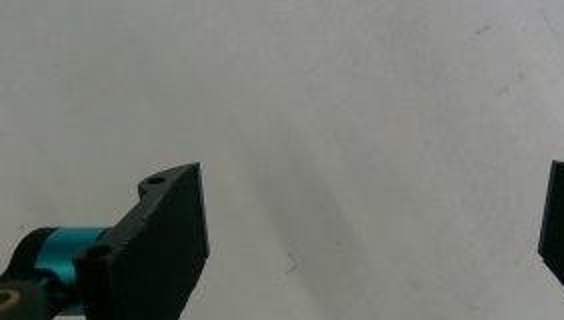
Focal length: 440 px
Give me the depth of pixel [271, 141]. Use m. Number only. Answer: 0.176
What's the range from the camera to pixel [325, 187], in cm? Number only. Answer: 17.6
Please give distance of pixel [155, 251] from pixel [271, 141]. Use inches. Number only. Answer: 4.0
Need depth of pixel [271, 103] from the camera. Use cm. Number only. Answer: 17.6
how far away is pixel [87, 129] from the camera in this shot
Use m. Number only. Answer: 0.179
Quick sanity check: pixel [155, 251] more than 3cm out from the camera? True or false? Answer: True
